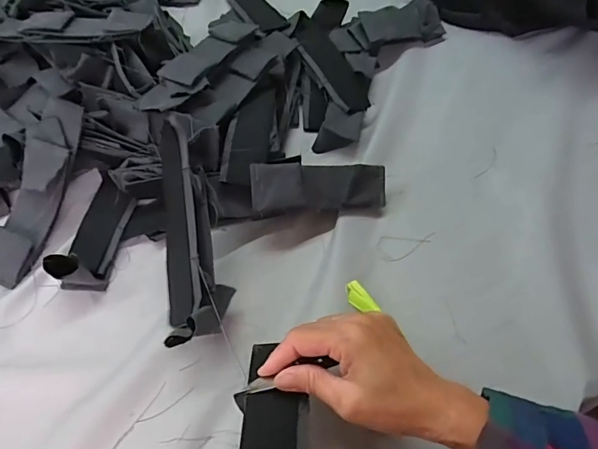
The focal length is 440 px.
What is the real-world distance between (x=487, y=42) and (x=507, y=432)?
565 mm

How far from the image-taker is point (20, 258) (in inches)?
17.24

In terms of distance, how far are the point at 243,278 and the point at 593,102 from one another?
51.6cm

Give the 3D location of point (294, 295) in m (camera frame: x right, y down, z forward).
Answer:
(-0.005, 0.071, 0.433)

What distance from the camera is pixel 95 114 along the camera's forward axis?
466 millimetres

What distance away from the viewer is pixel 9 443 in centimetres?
36.2

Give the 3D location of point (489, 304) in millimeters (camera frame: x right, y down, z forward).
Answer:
(188, 79, 431)

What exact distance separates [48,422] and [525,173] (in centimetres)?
54.5

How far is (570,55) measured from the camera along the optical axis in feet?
2.103

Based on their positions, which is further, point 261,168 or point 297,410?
point 261,168

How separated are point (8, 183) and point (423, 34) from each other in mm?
567

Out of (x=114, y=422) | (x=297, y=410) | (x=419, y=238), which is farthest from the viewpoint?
(x=419, y=238)

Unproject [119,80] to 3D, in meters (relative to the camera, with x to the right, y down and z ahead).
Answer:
(-0.203, -0.163, 0.494)

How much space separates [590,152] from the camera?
553 mm

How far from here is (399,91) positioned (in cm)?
57.3

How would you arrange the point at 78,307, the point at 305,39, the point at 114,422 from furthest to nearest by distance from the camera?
the point at 305,39 → the point at 78,307 → the point at 114,422

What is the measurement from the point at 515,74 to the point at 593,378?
16.24 inches

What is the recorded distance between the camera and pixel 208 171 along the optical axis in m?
0.435

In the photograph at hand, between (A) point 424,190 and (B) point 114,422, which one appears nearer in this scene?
(B) point 114,422

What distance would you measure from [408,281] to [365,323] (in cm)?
15.5

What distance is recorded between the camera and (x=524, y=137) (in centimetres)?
54.3

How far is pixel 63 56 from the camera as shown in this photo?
51.1 cm

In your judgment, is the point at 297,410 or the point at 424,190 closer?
the point at 297,410
